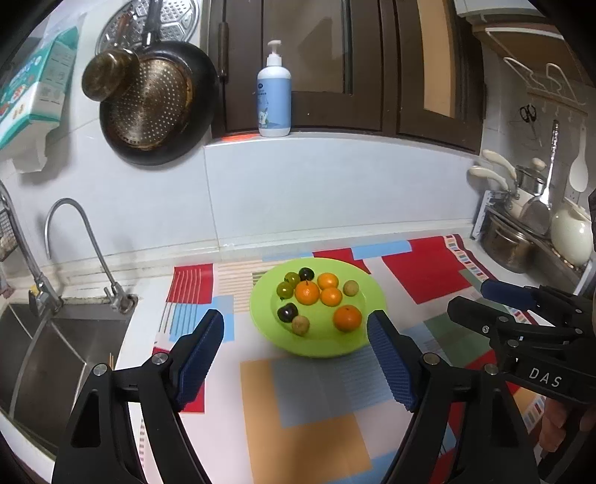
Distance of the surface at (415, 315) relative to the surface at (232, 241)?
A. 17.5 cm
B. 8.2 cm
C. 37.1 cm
C

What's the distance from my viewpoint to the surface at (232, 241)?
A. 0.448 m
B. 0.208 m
A

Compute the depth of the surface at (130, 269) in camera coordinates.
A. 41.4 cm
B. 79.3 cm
A

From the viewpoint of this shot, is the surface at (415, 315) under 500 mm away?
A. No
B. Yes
B

